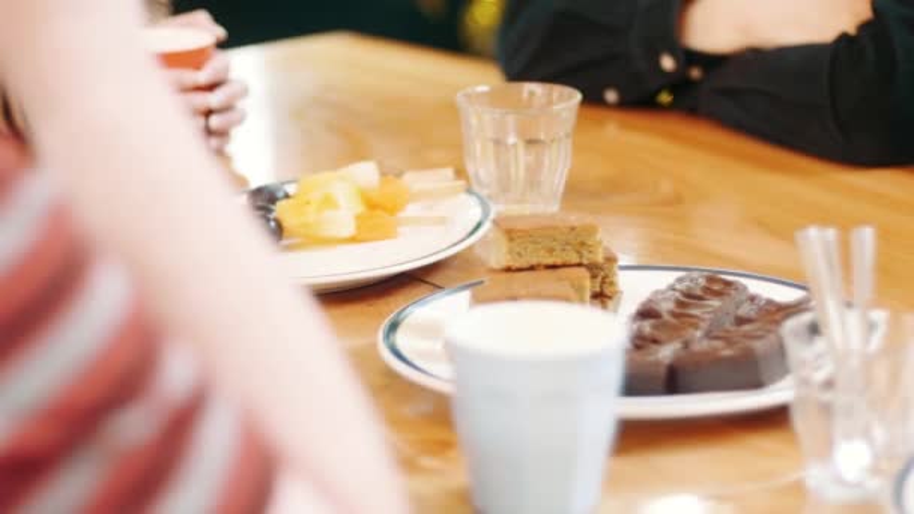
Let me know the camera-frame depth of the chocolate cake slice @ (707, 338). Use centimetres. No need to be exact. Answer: 111 cm
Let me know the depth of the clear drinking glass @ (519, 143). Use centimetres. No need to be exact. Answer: 147 cm
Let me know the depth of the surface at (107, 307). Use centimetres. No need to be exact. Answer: 78 cm
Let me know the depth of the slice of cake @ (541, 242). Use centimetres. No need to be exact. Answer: 122 cm
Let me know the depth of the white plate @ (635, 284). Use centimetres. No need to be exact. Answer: 125 cm
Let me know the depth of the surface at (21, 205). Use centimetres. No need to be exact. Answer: 78 cm
